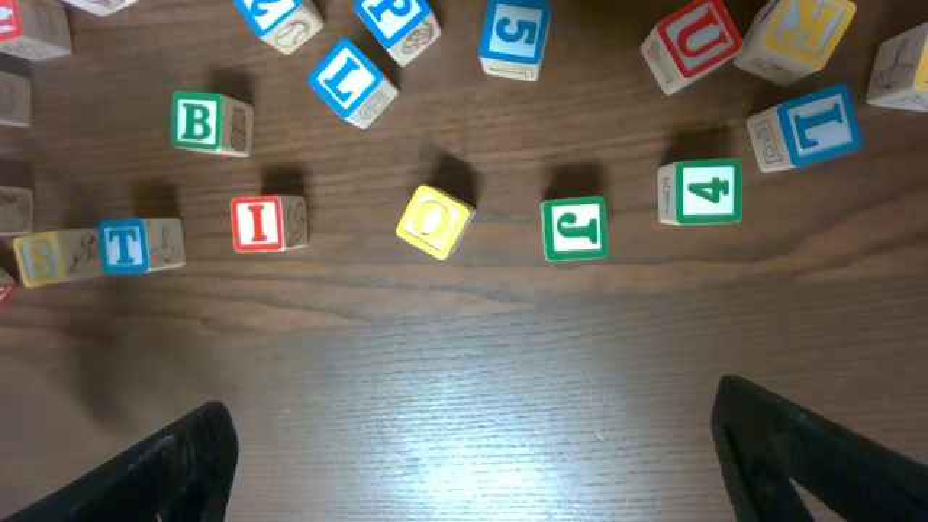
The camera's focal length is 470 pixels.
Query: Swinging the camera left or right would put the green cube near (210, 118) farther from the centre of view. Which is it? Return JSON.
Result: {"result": "right"}
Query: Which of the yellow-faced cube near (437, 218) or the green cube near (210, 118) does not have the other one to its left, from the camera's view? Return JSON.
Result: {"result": "the green cube"}
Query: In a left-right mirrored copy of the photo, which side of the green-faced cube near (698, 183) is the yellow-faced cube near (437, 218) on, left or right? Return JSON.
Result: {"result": "right"}
